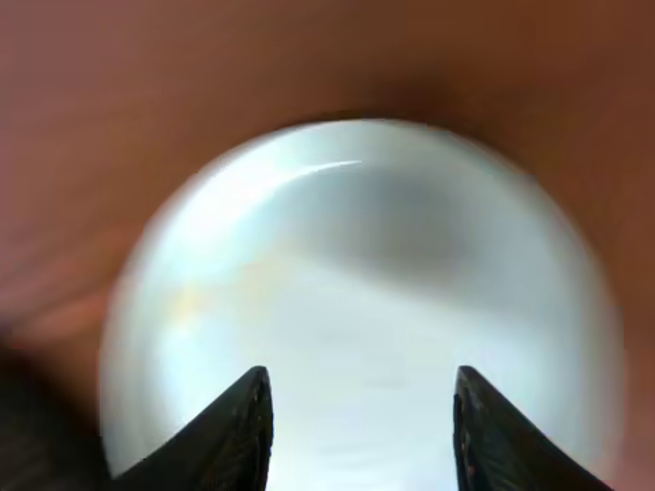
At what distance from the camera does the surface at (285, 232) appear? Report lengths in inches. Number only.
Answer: 7.8
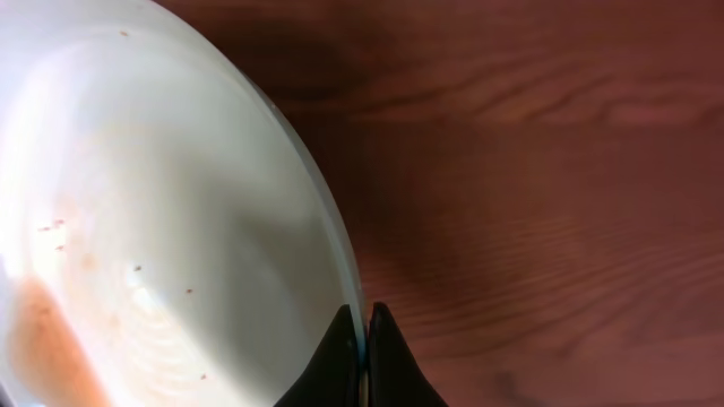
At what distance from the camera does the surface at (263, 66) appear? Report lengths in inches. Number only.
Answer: 9.6
